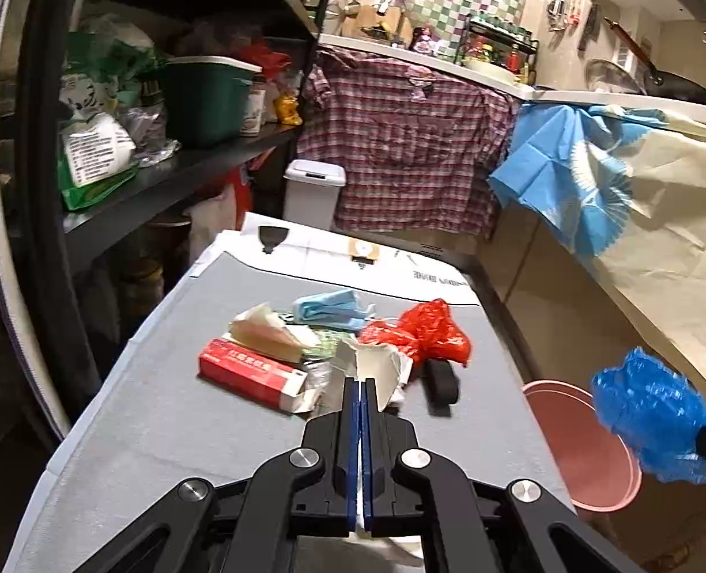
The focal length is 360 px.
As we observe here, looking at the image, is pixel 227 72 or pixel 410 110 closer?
pixel 227 72

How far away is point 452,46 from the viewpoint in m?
1.52

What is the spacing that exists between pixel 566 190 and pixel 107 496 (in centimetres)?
100.1

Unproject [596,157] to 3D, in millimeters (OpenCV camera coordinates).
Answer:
(567, -309, 648)

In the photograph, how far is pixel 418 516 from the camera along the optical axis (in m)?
0.06

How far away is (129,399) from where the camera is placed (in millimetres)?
267

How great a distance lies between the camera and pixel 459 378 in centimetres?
40.8

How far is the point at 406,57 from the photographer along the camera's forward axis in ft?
3.52

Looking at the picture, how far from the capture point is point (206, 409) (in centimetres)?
29.1

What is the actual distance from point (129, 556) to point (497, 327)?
1.25 metres

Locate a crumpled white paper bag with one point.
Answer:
(372, 371)

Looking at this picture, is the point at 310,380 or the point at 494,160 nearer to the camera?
the point at 310,380

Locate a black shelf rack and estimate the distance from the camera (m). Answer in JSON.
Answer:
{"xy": [142, 172], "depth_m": 0.382}

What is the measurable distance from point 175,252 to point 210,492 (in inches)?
26.59

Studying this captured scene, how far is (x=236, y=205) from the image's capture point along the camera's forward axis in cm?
86.4

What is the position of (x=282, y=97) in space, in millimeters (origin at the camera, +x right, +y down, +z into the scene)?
(-251, -669, 1108)

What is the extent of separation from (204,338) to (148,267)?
27.1 centimetres

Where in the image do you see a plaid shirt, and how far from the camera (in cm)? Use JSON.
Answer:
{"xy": [407, 149], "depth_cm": 123.1}

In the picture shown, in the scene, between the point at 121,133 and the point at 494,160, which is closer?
the point at 121,133

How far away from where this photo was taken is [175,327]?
361mm

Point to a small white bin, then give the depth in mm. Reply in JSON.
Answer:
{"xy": [314, 195], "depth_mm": 1108}

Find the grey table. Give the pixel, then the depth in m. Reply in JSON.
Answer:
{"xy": [176, 443], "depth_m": 0.251}
